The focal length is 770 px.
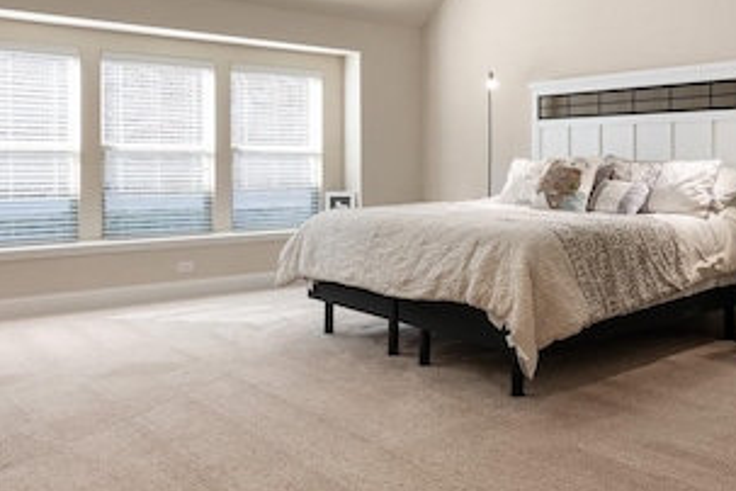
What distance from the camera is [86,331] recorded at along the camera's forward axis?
17.9ft

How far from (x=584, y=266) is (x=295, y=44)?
413cm

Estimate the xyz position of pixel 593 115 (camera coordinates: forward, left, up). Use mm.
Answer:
(5643, -1721, 986)

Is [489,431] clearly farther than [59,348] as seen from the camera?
No

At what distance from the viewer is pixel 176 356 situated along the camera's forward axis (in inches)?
185

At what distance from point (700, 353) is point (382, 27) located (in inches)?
176

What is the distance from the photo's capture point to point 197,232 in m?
7.09

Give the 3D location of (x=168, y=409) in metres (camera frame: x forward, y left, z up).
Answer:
(3.71, 0.84, -0.70)

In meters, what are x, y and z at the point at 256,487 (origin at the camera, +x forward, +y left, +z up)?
(2.80, 0.35, -0.79)

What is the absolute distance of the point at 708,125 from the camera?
4809 millimetres

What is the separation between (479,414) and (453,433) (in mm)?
255

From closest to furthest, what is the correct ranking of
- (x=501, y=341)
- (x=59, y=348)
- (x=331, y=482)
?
(x=331, y=482), (x=501, y=341), (x=59, y=348)

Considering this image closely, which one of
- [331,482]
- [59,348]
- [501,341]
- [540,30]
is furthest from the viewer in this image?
[540,30]

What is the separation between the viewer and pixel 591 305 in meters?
3.65

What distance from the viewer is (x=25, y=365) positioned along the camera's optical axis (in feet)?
15.2

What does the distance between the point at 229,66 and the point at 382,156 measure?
1.61m

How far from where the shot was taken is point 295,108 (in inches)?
294

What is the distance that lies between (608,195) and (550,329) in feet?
5.08

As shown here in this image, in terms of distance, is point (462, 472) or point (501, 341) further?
point (501, 341)

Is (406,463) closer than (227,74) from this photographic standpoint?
Yes

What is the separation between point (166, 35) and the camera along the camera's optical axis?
259 inches

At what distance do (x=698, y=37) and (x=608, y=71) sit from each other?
0.81 m

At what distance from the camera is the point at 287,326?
531 cm
